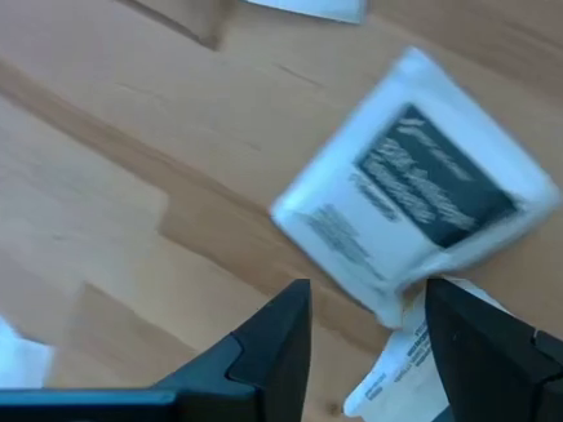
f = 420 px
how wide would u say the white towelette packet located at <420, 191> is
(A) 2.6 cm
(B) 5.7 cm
B
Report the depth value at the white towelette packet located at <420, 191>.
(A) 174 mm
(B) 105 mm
B
